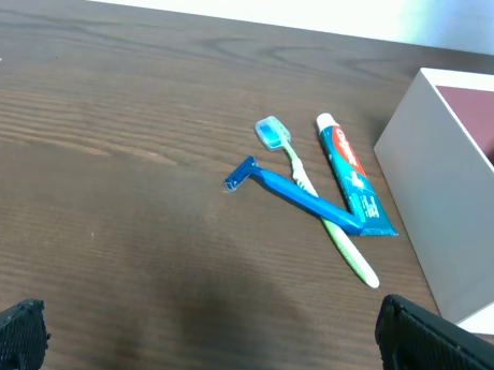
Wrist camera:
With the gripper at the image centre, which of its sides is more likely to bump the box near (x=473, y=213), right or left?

right

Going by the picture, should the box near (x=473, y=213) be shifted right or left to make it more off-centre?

right

